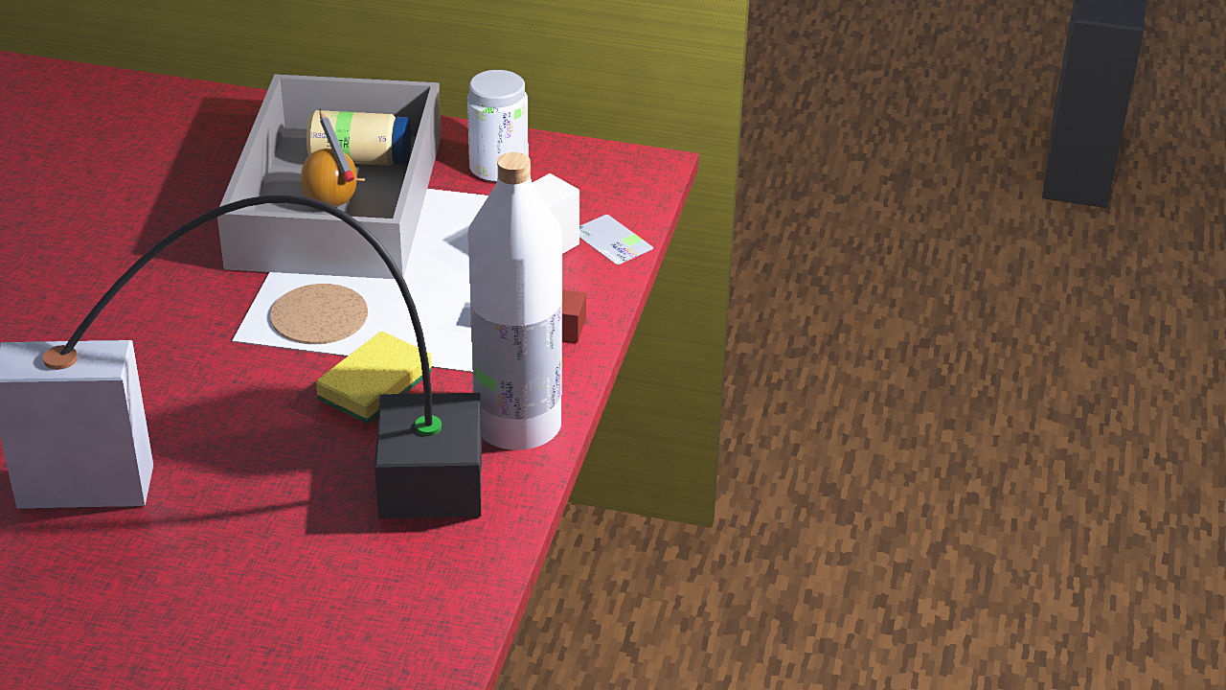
[request] Length of the straight line joining the pencil at 336,148 and the sponge at 371,376? A rough figure will do.
[reply] 0.4 meters
[request] Depth check: is the bottle at 516,310 in front of the surface at 614,28 from the camera's point of view? Reply YES or NO.
[reply] YES
[request] Ranking the sponge at 371,376 and the surface at 448,105 by distance from the camera, which comes out farther?
[reply] the surface at 448,105
[request] Find out if the pencil at 336,148 is farther than 1.3 meters from the camera
Reply YES or NO.
[reply] YES
[request] how far is it the surface at 448,105 to the surface at 382,315
A rough figure will do.
[reply] 0.7 meters
[request] How far back from the lens is the surface at 382,315? A rough figure will do.
[reply] 2.1 meters
[request] Which is more close to camera, the surface at 558,126 or the surface at 549,179?
[reply] the surface at 549,179
